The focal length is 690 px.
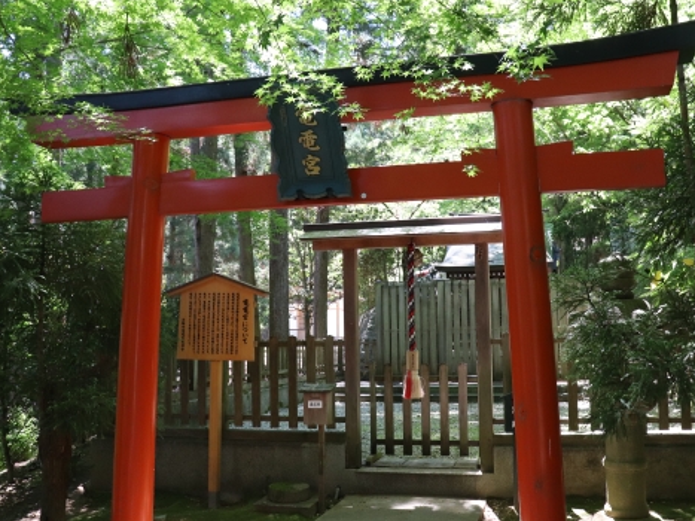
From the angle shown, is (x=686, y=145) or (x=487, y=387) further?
(x=487, y=387)

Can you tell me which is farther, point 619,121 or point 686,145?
point 619,121

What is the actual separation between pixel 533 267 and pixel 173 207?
10.4 feet

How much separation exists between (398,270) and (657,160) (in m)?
20.0

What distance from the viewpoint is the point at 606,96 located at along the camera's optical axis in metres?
5.09

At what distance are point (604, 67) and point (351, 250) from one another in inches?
154

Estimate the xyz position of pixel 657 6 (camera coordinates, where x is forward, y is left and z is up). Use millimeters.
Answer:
(6436, -2942, 2412)

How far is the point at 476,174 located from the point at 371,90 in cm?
108

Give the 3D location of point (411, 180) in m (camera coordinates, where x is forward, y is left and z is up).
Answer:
(5.49, -0.51, 0.63)

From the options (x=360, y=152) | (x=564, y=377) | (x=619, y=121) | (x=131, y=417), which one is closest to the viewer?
(x=131, y=417)

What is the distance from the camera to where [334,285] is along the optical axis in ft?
94.1

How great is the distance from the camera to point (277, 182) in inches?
229

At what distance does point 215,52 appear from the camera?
27.8ft

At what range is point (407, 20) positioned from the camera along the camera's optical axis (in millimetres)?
4727

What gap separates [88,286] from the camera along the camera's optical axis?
6.75 meters

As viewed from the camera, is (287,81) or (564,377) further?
(564,377)

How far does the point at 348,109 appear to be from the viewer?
5149 mm

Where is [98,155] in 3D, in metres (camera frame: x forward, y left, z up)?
(9.51, 3.36, 1.42)

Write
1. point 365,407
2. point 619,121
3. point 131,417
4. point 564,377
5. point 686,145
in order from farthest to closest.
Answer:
point 365,407, point 619,121, point 564,377, point 131,417, point 686,145

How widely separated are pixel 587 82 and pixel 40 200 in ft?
16.9

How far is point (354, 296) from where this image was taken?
8.13 metres

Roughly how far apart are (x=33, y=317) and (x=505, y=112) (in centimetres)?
476

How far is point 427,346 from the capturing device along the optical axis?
49.5ft
